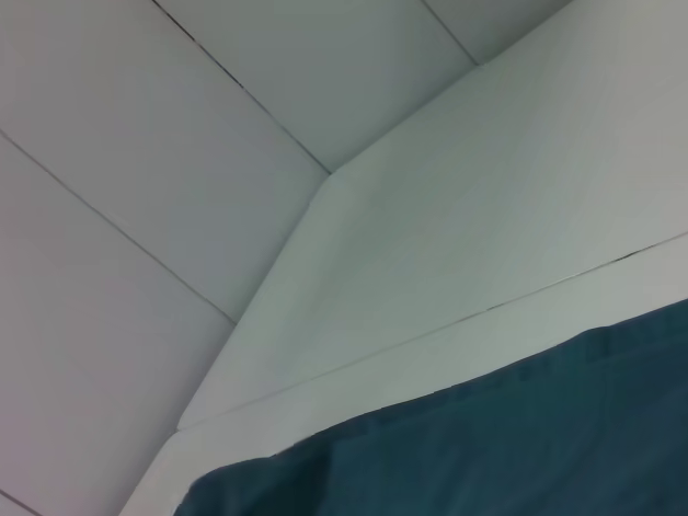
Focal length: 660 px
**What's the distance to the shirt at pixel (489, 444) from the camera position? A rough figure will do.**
409 millimetres

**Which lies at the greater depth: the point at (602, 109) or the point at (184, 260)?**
the point at (184, 260)

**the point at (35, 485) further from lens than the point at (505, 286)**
yes

